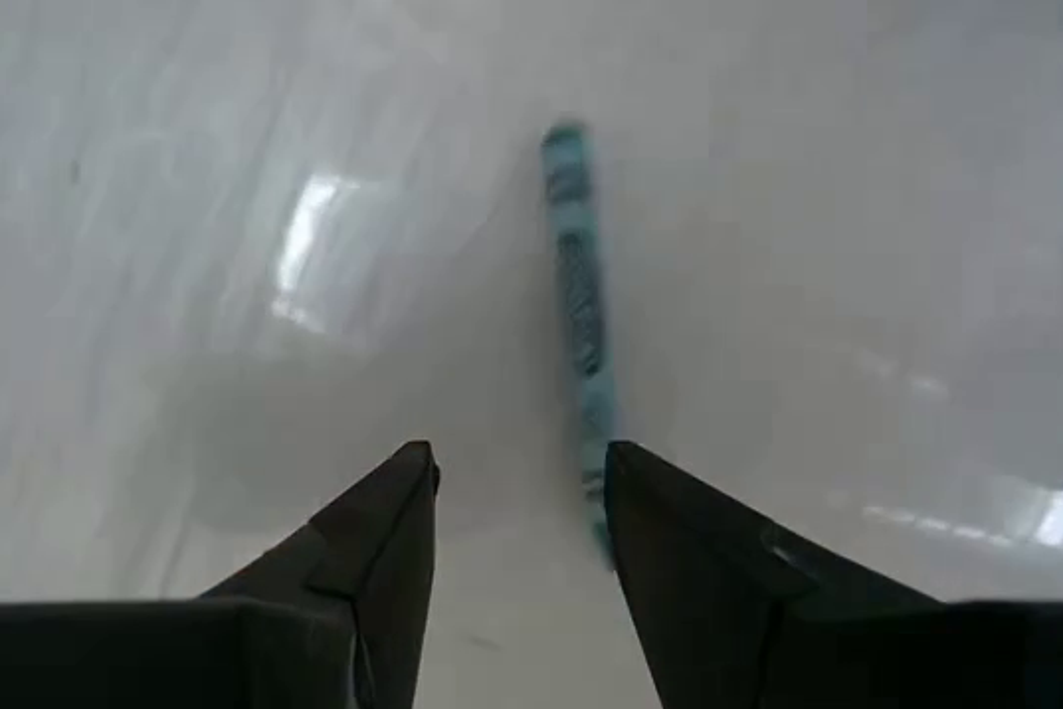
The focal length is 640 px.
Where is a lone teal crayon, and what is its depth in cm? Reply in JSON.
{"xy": [575, 298], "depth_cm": 12.4}
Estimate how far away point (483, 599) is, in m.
0.128
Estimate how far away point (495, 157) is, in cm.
12.2
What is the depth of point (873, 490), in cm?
13.4
